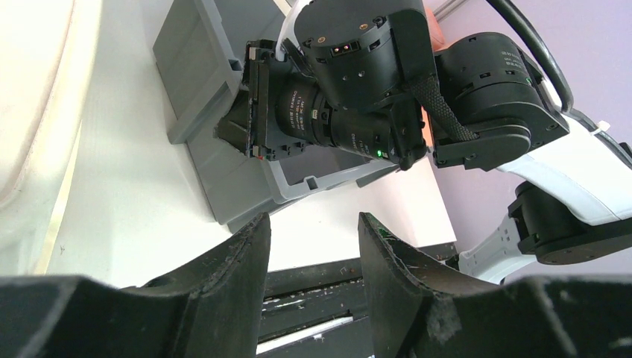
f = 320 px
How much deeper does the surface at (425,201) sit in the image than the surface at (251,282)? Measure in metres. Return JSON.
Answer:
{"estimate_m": 0.761}
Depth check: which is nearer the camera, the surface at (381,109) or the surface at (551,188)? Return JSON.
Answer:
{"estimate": "surface at (381,109)"}
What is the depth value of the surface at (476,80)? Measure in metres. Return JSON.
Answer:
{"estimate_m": 0.195}
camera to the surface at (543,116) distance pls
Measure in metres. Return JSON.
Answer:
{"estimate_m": 0.189}
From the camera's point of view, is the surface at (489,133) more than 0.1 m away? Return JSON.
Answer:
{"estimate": true}
